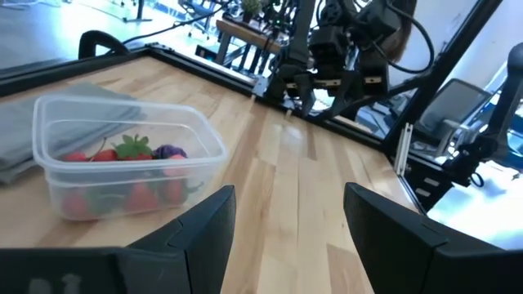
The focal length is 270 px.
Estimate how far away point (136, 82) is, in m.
0.554
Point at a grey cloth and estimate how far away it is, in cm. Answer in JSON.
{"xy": [73, 135], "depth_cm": 30.2}
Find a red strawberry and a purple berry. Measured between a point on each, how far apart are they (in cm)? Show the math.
Red strawberry: at (142, 199), depth ~ 26.8 cm
Purple berry: at (166, 151), depth ~ 31.8 cm
Gap across the image ~ 4.9 cm
Depth gap = 31.8 - 26.8 = 5.0 cm
Distance = sqrt(gap across the image**2 + depth gap**2) = sqrt(4.9**2 + 5.0**2) = 7.0 cm
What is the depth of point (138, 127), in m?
0.337
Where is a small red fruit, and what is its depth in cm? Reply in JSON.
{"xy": [77, 156], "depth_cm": 30.0}
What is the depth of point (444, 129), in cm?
244.0
